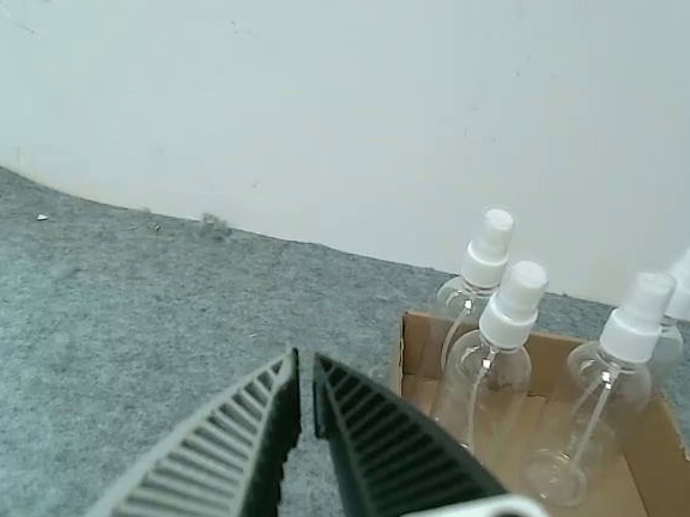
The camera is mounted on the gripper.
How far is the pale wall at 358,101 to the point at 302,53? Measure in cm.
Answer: 5.8 cm
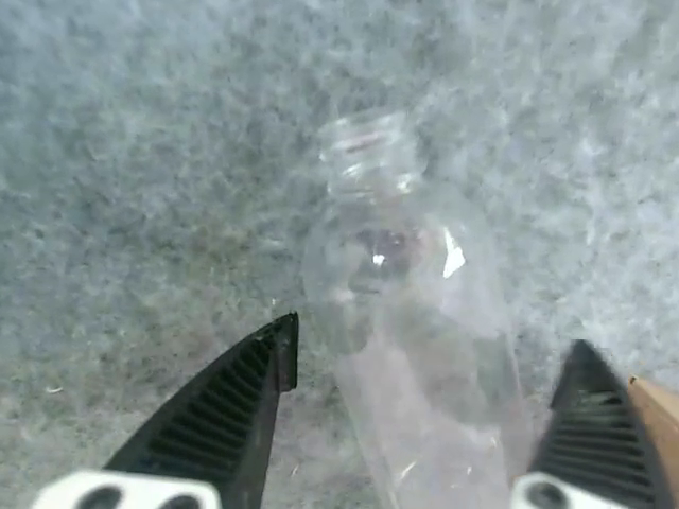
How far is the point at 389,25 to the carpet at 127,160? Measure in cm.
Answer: 7.1 cm
